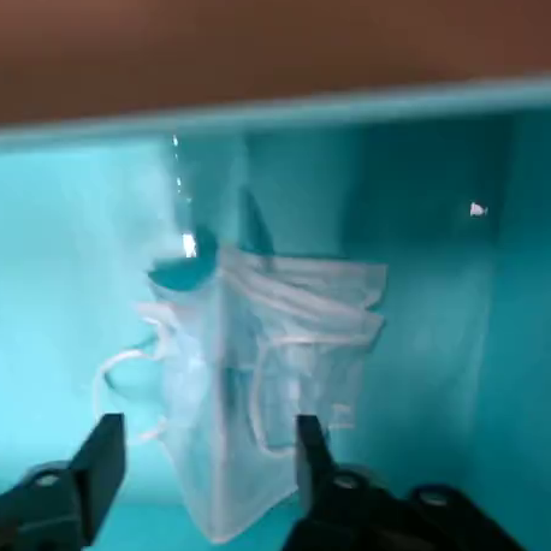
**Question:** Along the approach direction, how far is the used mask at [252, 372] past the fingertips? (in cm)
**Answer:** Roughly 4.6 cm.

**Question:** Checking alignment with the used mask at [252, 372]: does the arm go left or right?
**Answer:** Confirmed: right.

